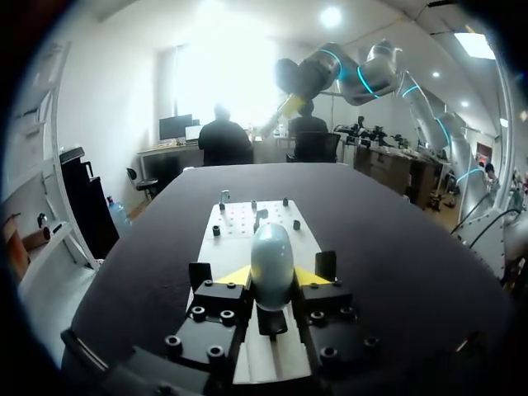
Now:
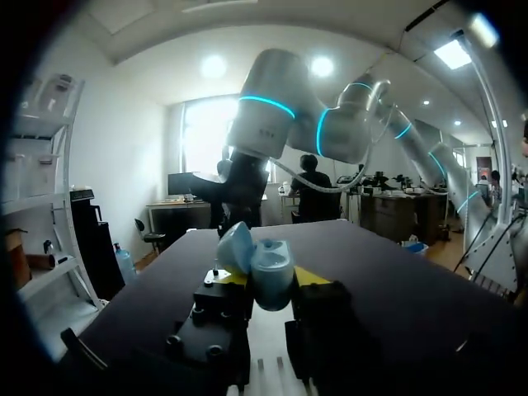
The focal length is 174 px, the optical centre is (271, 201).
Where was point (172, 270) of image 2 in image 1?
[173, 209]
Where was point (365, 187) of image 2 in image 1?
[363, 139]
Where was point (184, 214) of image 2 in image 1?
[177, 157]
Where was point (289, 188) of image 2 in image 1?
[285, 131]
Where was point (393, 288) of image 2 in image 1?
[400, 234]
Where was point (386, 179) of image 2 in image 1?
[385, 135]
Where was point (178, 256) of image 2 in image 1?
[177, 195]
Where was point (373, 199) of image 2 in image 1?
[369, 152]
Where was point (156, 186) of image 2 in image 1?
[147, 132]
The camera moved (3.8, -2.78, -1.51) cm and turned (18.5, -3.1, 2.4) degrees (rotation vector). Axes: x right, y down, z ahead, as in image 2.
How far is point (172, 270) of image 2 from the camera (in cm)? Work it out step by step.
In image 1: (173, 209)
Lens distortion: too large to triangulate
Depth ≈ 33.4 cm
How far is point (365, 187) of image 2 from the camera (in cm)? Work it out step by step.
In image 1: (363, 139)
Lens distortion: too large to triangulate
Depth ≈ 191.8 cm
